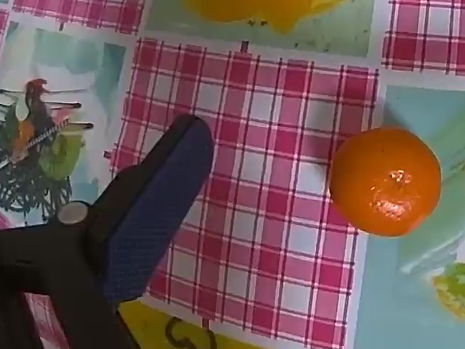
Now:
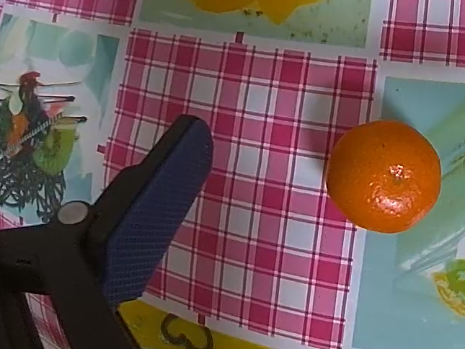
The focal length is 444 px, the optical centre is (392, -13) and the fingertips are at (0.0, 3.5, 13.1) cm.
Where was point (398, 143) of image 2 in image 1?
[399, 149]
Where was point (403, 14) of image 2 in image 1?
[404, 24]
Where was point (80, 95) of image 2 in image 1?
[86, 102]
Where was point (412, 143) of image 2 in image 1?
[412, 149]
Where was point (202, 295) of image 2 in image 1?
[205, 298]
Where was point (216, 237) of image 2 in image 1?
[220, 242]
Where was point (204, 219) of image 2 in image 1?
[208, 224]
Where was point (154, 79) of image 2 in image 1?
[160, 87]
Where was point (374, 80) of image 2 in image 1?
[376, 88]
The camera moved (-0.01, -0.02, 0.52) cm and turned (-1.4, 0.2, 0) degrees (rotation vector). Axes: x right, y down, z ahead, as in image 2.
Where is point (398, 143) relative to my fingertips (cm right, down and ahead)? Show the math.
Match in image 1: (399, 149)
Lens distortion: small
With the camera's turn undone = (399, 149) rotated by (1.4, -0.2, 0) degrees = (397, 137)
Shift in y = 137 - 143 = -6 px, too small to triangulate
Depth by eye ≈ 13.7 cm
Right of the camera ≈ 0.2 cm
Down from the camera ≈ 5.0 cm
Offset = (right, down, depth) - fingertips = (0.2, 5.0, 13.7) - (0.0, 3.5, 13.1) = (0.2, 1.5, 0.6) cm
Would closing now pinch that exact spot? maybe
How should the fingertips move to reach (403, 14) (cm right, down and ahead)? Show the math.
Match in image 1: (404, 24)
Lens distortion: small
With the camera's turn undone = (404, 24) rotated by (1.4, -0.2, 0) degrees = (402, 13)
Shift in x = 402 - 403 = -1 px, too small to triangulate
Depth by eye ≈ 18.3 cm
Right of the camera = (x - centre x) · depth / focal length = (403 - 392) · 18.3 / 444 = 0.5 cm
Down from the camera = (y - centre y) · depth / focal length = (14 - (-13)) · 18.3 / 444 = 1.1 cm
Offset = (right, down, depth) - fingertips = (0.5, 1.1, 18.3) - (0.0, 3.5, 13.1) = (0.5, -2.4, 5.2) cm
Would closing now pinch that exact spot? no
